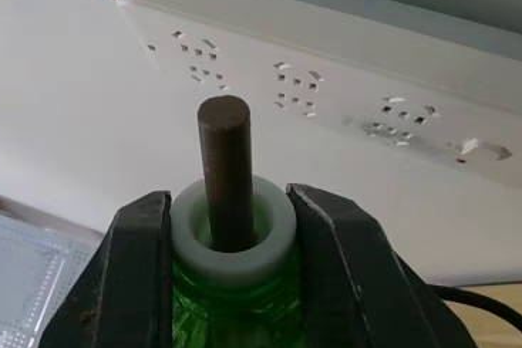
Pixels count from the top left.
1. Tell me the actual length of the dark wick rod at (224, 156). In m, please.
0.025
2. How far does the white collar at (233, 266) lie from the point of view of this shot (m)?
0.084
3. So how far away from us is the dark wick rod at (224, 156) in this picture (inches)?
3.2
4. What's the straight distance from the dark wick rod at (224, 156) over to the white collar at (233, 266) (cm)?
1.7
